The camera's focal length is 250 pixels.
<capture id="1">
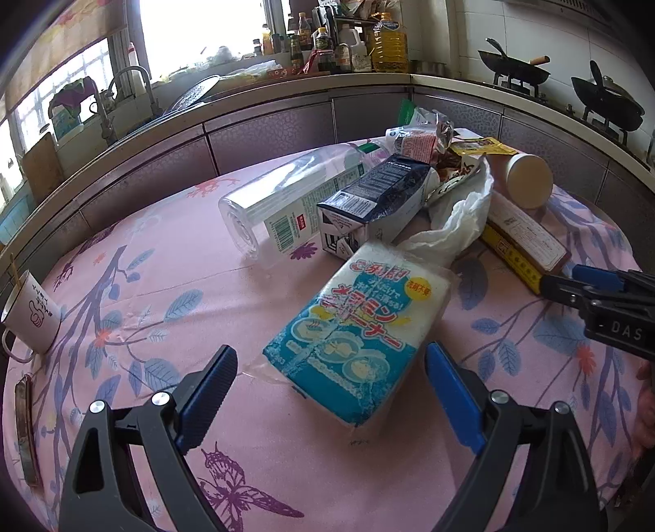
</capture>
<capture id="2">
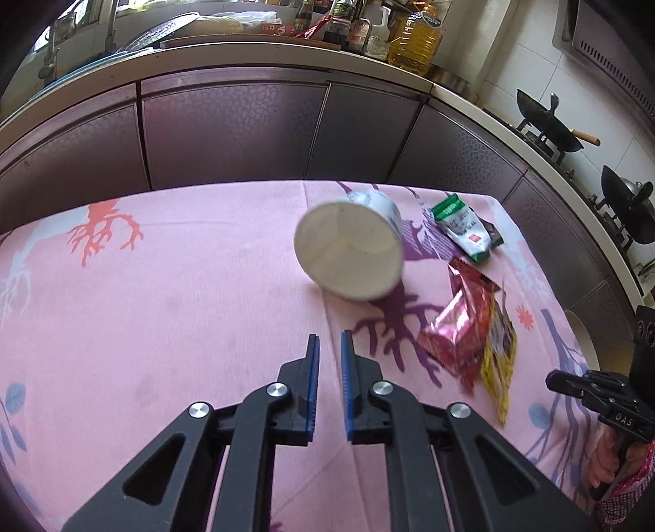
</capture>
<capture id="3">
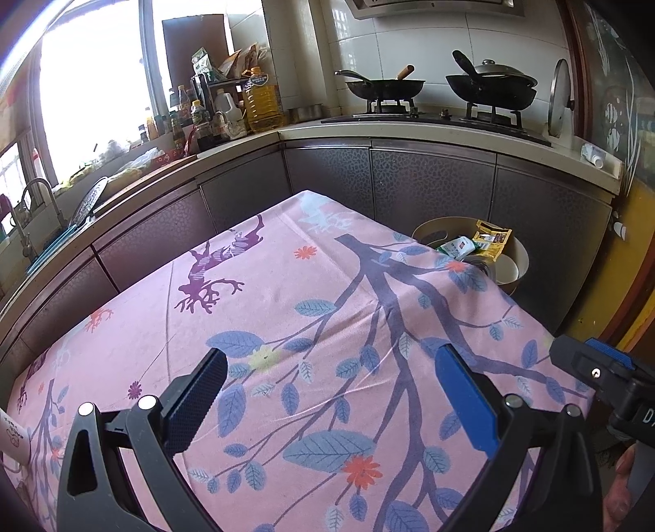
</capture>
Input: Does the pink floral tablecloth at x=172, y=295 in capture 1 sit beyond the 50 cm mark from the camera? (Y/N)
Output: N.
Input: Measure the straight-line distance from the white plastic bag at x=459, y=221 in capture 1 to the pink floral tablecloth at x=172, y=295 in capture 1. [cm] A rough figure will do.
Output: 25 cm.
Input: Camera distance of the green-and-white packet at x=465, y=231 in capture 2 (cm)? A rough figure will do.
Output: 26 cm.
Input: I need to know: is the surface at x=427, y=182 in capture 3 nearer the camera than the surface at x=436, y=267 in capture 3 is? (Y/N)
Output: N.
